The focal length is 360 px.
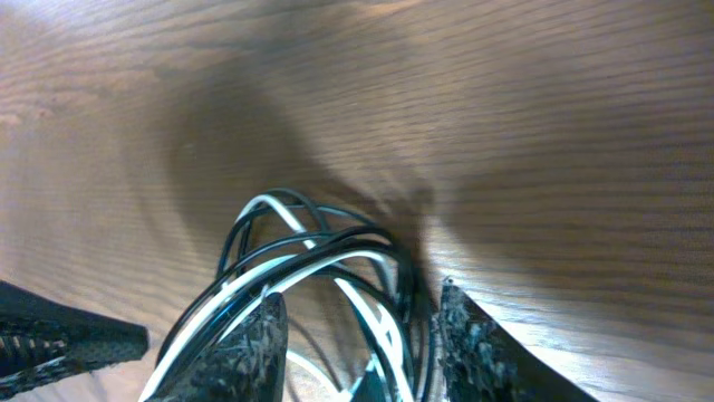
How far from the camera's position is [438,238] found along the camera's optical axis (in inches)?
6.03

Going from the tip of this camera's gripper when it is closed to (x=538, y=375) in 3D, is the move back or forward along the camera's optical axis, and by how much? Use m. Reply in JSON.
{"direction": "back", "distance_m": 0.039}

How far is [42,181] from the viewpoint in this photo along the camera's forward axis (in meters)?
0.349

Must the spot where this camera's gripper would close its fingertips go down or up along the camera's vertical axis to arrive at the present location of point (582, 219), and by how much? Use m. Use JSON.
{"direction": "up", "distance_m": 0.028}

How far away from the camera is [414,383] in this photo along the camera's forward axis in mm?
147

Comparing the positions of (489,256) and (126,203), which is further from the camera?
(126,203)

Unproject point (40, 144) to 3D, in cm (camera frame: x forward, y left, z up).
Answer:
(35.8, 31.2, 5.5)

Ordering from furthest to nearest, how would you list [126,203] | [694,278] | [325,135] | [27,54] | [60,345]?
[27,54], [126,203], [325,135], [60,345], [694,278]

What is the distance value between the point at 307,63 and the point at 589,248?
0.522ft

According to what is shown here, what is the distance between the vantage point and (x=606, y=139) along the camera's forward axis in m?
0.127

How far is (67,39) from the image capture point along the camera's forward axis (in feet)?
1.157

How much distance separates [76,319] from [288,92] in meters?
0.142

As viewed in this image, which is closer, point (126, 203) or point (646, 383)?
point (646, 383)

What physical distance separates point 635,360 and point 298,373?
140 mm

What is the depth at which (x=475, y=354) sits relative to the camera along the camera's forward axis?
70 millimetres

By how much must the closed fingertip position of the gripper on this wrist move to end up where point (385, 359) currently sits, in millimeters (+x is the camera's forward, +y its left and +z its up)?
(40, -12, -25)

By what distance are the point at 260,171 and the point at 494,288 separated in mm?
137

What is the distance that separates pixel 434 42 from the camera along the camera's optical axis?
0.163 m

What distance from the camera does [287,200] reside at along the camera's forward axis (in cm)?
19.3

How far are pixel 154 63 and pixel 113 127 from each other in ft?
0.221

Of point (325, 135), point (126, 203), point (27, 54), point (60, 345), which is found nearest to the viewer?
point (60, 345)

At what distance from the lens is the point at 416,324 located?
0.154m

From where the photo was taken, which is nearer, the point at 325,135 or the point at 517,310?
the point at 517,310

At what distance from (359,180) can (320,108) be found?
46mm

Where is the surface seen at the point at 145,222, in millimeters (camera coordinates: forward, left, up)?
(258, 149, -17)

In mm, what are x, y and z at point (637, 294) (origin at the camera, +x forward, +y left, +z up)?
(119, -94, -31)

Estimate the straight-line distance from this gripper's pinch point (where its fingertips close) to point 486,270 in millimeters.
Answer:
71
